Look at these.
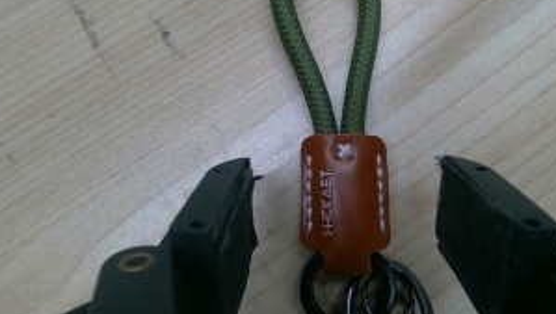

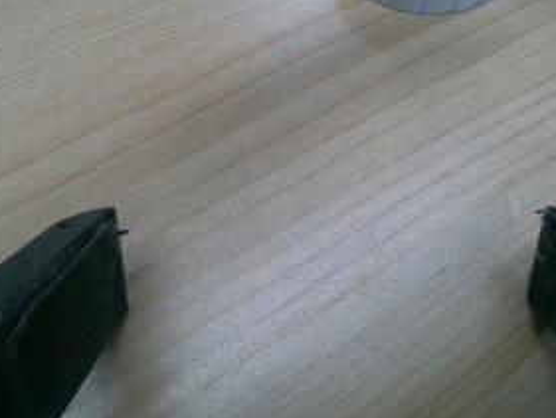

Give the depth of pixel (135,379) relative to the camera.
~9.1 cm.

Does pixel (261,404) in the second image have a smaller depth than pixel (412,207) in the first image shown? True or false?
True.

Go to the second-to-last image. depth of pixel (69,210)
~13.1 cm.

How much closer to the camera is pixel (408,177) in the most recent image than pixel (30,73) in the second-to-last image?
2.6 cm.

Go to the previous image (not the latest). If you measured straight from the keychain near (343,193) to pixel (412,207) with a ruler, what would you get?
~2.6 cm.

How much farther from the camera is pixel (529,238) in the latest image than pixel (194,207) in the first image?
2.7 cm.

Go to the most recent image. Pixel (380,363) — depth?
~9.2 cm.

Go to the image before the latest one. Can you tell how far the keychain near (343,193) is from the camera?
~11.0 cm.

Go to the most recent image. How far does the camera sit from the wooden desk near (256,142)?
~11.7 cm.

